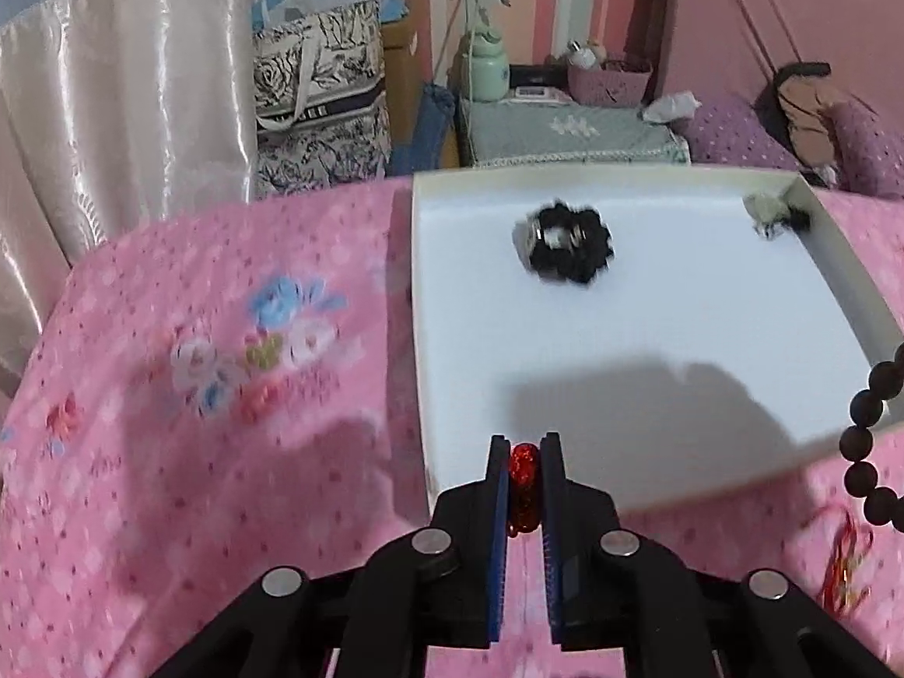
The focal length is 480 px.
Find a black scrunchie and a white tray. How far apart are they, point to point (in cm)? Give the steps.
Black scrunchie: at (569, 244), depth ~ 30.7 cm
White tray: at (707, 364), depth ~ 28.5 cm
Offset in the image plane ~ 11.5 cm
Depth offset = 30.7 - 28.5 = 2.2 cm
Straight-line distance = sqrt(offset in the image plane**2 + depth offset**2) = sqrt(11.5**2 + 2.2**2) = 11.7 cm
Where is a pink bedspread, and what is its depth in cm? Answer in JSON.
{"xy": [214, 420], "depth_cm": 23.0}
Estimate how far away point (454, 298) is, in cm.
30.0
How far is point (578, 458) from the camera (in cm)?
24.8
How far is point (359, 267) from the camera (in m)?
0.307
